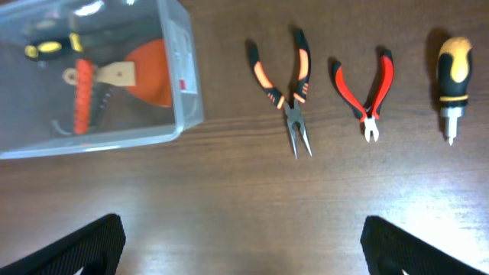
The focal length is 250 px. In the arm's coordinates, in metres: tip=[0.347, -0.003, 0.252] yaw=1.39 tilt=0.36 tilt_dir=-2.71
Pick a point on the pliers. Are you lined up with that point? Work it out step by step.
Pliers: at (293, 111)
Spot straight below the gripper: (283, 137)
Gap right in the picture: about 0.013 m
Gap up in the picture: about 0.036 m
Picture right, in the arm's axes = (cos(yaw), sin(yaw)) = (cos(1.39), sin(1.39)) = (0.180, 0.984)
Picture up, in the arm's axes = (-sin(yaw), cos(yaw)) = (-0.984, 0.180)
Move = gap right * picture right + gap up * picture up = 0.013 * (0.180, 0.984) + 0.036 * (-0.984, 0.180) = (-0.033, 0.019) m
Target = tip + move = (0.347, -0.003) + (-0.033, 0.019) = (0.314, 0.016) m
Length of the move = sqrt((-0.033)^2 + 0.019^2) = 0.038 m
Lined up (within 0.02 m)? 0.038 >= 0.02, so no
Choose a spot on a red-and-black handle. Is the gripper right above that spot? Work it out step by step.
Red-and-black handle: at (272, 92)
Spot straight below the gripper: (283, 137)
Gap right in the picture: about -0.015 m
Gap up in the picture: about 0.061 m
Picture right, in the arm's axes = (cos(yaw), sin(yaw)) = (cos(1.39), sin(1.39)) = (0.180, 0.984)
Picture up, in the arm's axes = (-sin(yaw), cos(yaw)) = (-0.984, 0.180)
Move = gap right * picture right + gap up * picture up = -0.015 * (0.180, 0.984) + 0.061 * (-0.984, 0.180) = (-0.063, -0.004) m
Target = tip + move = (0.347, -0.003) + (-0.063, -0.004) = (0.284, -0.007) m
Length of the move = sqrt((-0.063)^2 + (-0.004)^2) = 0.063 m
Lined up (within 0.02 m)? 0.063 >= 0.02, so no
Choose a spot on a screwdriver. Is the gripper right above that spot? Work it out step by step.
Screwdriver: at (454, 75)
Spot straight below the gripper: (283, 137)
Gap right in the picture: about 0.184 m
Gap up in the picture: about 0.078 m
Picture right, in the arm's axes = (cos(yaw), sin(yaw)) = (cos(1.39), sin(1.39)) = (0.180, 0.984)
Picture up, in the arm's axes = (-sin(yaw), cos(yaw)) = (-0.984, 0.180)
Move = gap right * picture right + gap up * picture up = 0.184 * (0.180, 0.984) + 0.078 * (-0.984, 0.180) = (-0.044, 0.195) m
Target = tip + move = (0.347, -0.003) + (-0.044, 0.195) = (0.303, 0.192) m
Length of the move = sqrt((-0.044)^2 + 0.195^2) = 0.200 m
Lined up (within 0.02 m)? 0.200 >= 0.02, so no
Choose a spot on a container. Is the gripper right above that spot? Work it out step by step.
Container: at (134, 123)
Spot straight below the gripper: (283, 137)
Gap right in the picture: about -0.235 m
Gap up in the picture: about 0.014 m
Picture right, in the arm's axes = (cos(yaw), sin(yaw)) = (cos(1.39), sin(1.39)) = (0.180, 0.984)
Picture up, in the arm's axes = (-sin(yaw), cos(yaw)) = (-0.984, 0.180)
Move = gap right * picture right + gap up * picture up = -0.235 * (0.180, 0.984) + 0.014 * (-0.984, 0.180) = (-0.056, -0.229) m
Target = tip + move = (0.347, -0.003) + (-0.056, -0.229) = (0.291, -0.232) m
Length of the move = sqrt((-0.056)^2 + (-0.229)^2) = 0.236 m
Lined up (within 0.02 m)? 0.236 >= 0.02, so no
